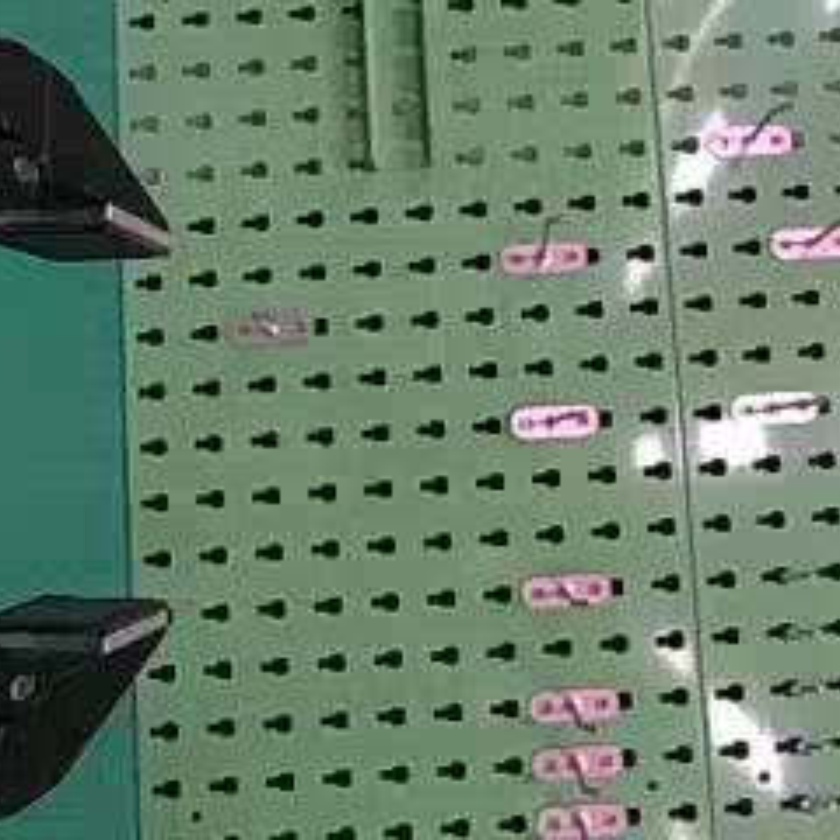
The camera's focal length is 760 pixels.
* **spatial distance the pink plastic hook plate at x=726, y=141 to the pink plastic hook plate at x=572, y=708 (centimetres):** 55.5
